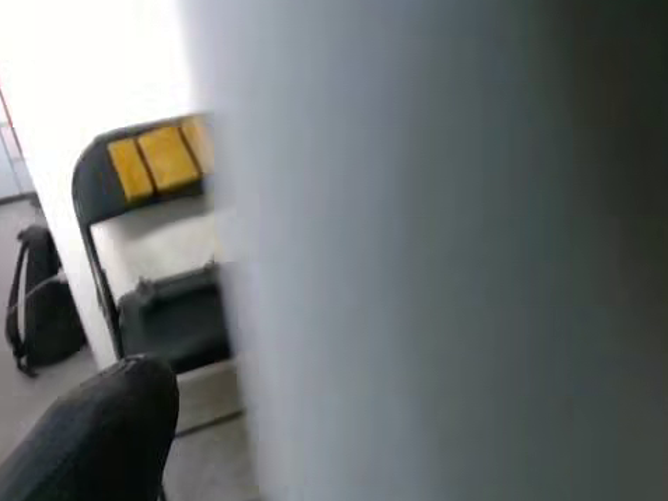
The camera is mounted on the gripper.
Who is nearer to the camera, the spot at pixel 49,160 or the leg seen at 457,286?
leg seen at 457,286
